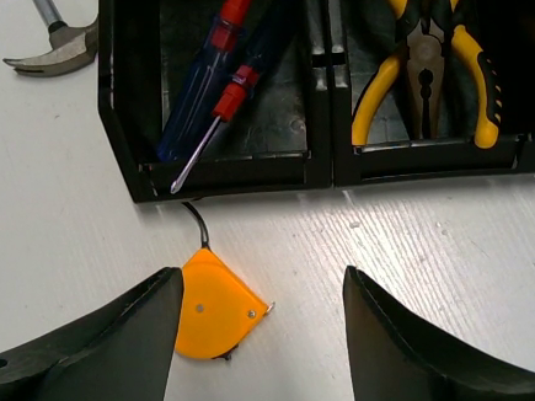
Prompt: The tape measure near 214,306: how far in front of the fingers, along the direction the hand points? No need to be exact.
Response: about 6 centimeters

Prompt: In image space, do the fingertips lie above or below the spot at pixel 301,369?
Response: above

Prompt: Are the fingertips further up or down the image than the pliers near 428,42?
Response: down

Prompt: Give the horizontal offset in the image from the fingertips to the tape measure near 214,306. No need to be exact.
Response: left 3 centimeters

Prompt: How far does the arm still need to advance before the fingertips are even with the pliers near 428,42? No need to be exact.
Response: about 18 centimeters

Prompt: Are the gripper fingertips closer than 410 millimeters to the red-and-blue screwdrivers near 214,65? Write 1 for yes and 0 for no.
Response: 1

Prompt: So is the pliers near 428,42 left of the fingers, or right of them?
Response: right

